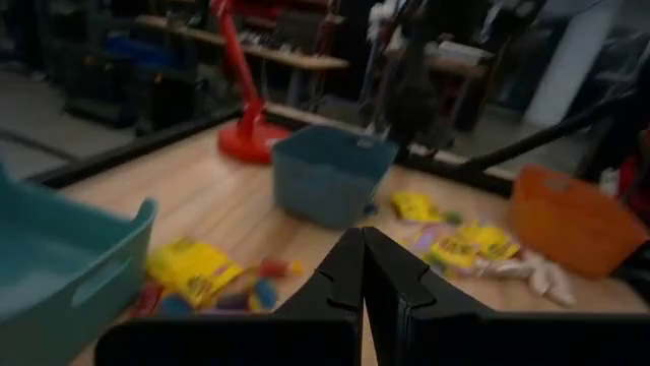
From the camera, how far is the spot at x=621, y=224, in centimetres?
The spot at x=621, y=224 sits about 46.8 centimetres away.

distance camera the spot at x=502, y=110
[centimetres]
About 431.1 centimetres from the camera.

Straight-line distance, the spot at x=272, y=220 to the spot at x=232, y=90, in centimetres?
Close to 383.3 centimetres.

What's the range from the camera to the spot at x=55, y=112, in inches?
Looks like 100.7 inches.

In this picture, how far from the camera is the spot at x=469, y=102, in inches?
About 145.1 inches from the camera.

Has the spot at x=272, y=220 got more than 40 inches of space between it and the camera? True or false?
False.

